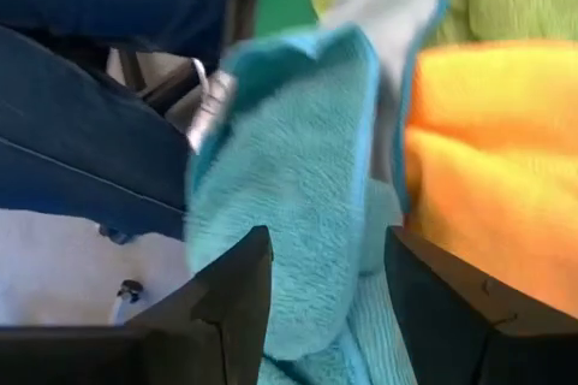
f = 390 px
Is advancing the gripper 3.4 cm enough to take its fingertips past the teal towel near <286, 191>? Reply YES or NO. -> NO
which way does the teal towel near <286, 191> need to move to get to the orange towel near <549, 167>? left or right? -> Right
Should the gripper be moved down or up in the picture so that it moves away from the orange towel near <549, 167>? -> Down
